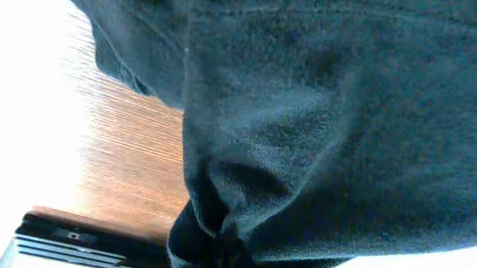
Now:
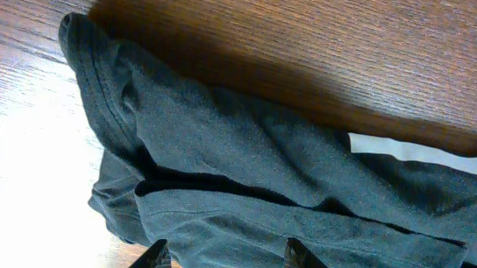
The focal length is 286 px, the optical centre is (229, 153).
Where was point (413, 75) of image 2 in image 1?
out of view
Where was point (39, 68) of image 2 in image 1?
out of view
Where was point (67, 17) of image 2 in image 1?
out of view
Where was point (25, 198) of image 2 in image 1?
[69, 69]
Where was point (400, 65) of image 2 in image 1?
out of view
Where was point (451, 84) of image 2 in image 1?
out of view
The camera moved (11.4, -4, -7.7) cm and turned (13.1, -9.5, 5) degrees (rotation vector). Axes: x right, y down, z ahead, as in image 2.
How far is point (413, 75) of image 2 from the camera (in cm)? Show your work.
In image 1: out of view, so can't triangulate
Depth ≈ 14.4 cm
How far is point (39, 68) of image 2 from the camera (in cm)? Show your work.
In image 1: out of view, so can't triangulate
Depth ≈ 16.5 cm
